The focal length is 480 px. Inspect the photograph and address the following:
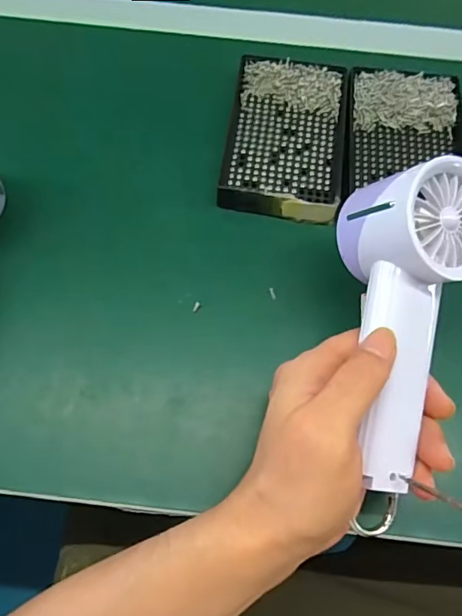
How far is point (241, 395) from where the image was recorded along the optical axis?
0.31 metres

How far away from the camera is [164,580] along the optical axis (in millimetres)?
226

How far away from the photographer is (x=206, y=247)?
1.146ft

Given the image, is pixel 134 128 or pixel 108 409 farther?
pixel 134 128

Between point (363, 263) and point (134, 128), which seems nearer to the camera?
point (363, 263)

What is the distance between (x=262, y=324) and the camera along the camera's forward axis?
0.33 metres

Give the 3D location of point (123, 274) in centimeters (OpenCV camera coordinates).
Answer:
(-7.6, -2.4, 34.1)

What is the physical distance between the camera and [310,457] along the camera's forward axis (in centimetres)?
20.6

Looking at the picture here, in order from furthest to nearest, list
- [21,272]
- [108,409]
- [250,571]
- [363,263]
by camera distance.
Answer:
1. [21,272]
2. [108,409]
3. [363,263]
4. [250,571]

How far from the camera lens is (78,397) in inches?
12.02

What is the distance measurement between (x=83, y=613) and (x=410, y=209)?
0.25m

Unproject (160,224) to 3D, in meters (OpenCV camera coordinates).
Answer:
(-0.052, -0.062, 0.359)

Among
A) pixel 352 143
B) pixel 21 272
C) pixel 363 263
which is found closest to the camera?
pixel 363 263

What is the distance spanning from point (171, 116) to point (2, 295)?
19.9 centimetres

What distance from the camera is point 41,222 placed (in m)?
0.35

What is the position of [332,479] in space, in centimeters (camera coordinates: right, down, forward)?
(4.3, 7.2, 20.4)

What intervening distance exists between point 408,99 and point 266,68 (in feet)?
0.38

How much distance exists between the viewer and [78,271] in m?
0.34

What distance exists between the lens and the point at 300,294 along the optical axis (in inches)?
13.15

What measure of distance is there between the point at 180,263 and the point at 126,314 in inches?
2.09

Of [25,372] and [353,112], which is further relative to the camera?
[353,112]

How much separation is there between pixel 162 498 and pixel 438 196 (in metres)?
0.23

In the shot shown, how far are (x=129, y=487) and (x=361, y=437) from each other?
140 millimetres
